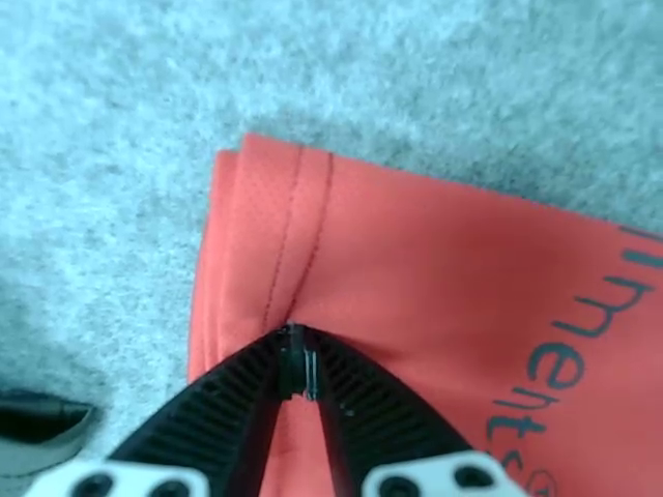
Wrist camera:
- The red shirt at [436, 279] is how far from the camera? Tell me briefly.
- Maybe 102 millimetres.
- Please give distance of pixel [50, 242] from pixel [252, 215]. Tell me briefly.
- About 48 millimetres.
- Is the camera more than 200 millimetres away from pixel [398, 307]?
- No.
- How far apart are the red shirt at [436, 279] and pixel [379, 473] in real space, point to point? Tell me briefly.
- ~42 millimetres
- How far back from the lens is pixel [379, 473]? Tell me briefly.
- Maybe 76 millimetres.
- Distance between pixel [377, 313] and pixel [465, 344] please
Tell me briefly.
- About 22 millimetres.
